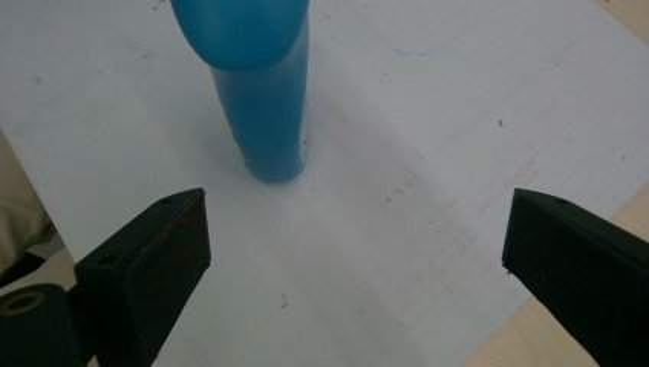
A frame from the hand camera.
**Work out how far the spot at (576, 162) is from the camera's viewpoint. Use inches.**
Maybe 10.8 inches.

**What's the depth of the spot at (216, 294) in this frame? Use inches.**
Somewhere near 9.1 inches.

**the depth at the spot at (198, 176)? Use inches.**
It's roughly 10.0 inches from the lens.

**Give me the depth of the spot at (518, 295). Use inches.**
Its depth is about 9.4 inches.

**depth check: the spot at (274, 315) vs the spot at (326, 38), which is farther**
The spot at (326, 38) is further away.

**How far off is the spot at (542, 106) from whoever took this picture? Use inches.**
Its depth is about 11.3 inches.

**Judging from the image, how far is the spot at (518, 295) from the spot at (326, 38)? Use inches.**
About 10.2 inches.

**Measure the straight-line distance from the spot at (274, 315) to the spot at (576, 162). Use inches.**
Best guess: 10.6 inches.

